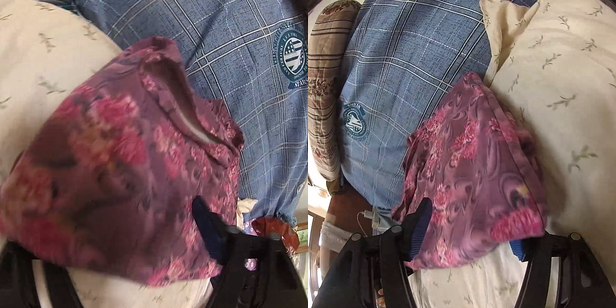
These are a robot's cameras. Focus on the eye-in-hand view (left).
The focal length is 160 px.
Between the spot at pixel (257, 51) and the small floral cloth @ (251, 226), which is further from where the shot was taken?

The small floral cloth @ (251, 226).

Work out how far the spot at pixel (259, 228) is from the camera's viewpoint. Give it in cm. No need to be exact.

58 centimeters.

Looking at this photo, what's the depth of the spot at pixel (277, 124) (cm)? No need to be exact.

33 centimeters.

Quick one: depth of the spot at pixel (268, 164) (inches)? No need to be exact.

16 inches.

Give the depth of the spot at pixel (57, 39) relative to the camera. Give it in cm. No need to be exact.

10 centimeters.

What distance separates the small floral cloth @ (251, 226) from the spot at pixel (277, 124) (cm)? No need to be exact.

53 centimeters.

